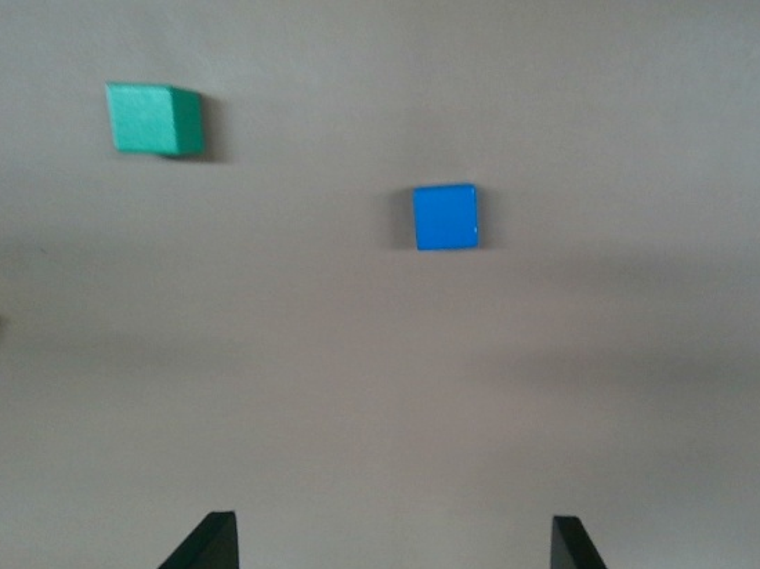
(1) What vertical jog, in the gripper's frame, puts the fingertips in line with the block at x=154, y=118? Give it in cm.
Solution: up 19.5 centimeters
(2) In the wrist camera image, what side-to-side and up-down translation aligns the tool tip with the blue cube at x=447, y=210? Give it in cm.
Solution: right 2.2 centimeters, then up 12.6 centimeters
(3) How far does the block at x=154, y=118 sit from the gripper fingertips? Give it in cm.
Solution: approximately 38.5 centimeters
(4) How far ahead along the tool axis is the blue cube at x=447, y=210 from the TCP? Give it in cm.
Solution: approximately 27.7 centimeters
